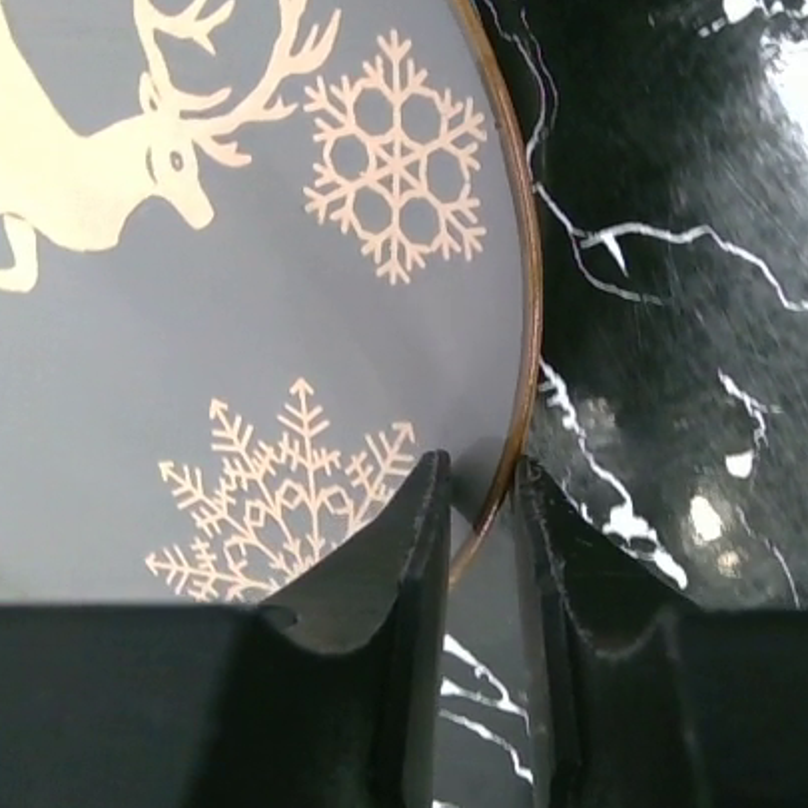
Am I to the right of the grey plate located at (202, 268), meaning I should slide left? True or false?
true

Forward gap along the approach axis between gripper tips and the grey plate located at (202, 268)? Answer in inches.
Still 1.5 in.

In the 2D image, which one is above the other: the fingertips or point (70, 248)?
In the 2D image, point (70, 248) is above the fingertips.

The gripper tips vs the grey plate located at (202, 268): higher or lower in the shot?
In the shot, the gripper tips appear lower than the grey plate located at (202, 268).

